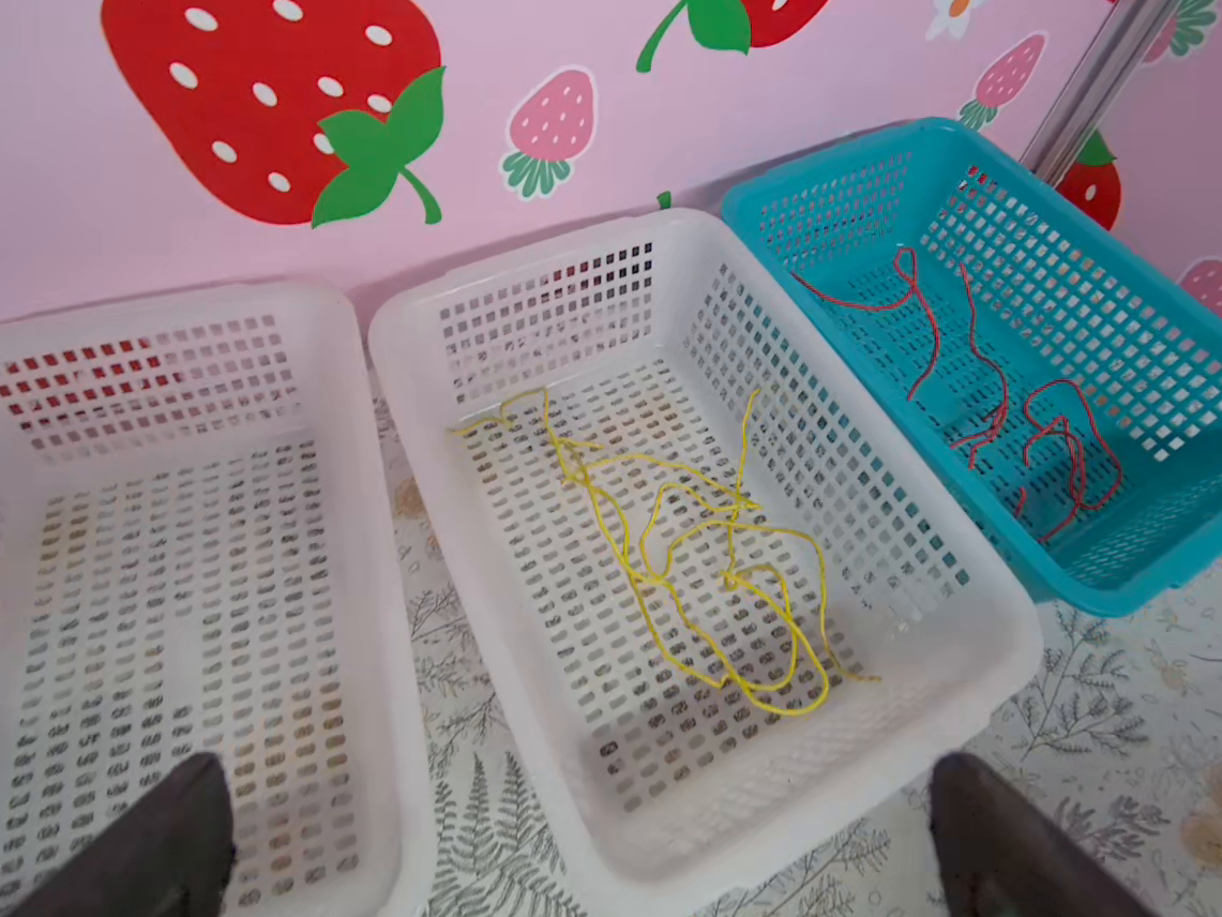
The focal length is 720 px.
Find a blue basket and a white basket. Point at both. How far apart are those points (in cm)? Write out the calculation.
Blue basket: at (1220, 436), depth ≈ 49.8 cm
White basket: at (642, 315), depth ≈ 56.0 cm
Difference in the image plane ≈ 40.6 cm
Depth difference = 56.0 - 49.8 = 6.2 cm
Distance = √(difference in the image plane² + depth difference²) = √(40.6² + 6.2²) = 41.1 cm
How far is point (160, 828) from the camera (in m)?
0.079
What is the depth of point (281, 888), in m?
0.362
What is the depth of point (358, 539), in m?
0.382
